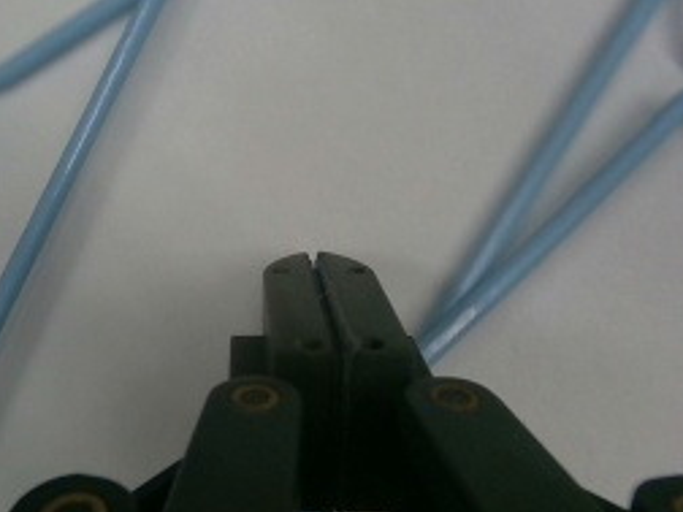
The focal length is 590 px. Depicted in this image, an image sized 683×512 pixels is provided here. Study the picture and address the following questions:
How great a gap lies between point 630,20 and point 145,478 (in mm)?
128

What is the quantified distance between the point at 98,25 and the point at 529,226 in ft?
0.31

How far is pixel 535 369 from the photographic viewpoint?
11.4 cm

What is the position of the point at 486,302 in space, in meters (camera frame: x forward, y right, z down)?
(0.114, 0.026, 0.009)

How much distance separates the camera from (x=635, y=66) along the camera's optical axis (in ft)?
0.41

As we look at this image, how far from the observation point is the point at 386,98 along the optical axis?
0.391ft

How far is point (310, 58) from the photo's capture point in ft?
0.39

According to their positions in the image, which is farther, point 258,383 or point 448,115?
point 448,115

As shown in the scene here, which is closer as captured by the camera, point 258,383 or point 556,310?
point 258,383

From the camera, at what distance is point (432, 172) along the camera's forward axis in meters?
0.12

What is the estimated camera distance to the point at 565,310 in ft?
0.38

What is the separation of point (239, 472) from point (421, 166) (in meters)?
0.08

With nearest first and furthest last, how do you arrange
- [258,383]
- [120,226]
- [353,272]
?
[258,383] < [353,272] < [120,226]

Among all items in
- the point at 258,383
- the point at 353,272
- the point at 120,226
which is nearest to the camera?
the point at 258,383

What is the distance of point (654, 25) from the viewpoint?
126mm

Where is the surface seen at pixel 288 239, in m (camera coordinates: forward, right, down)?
(0.114, -0.010, -0.003)

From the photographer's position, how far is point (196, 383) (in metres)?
0.11

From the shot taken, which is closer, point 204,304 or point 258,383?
point 258,383

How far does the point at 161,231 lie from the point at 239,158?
2.1cm

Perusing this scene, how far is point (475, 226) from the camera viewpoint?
0.384 ft

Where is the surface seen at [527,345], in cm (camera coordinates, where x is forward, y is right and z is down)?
(11.5, 3.4, 1.7)

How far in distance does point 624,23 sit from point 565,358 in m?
0.07

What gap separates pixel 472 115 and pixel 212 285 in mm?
60
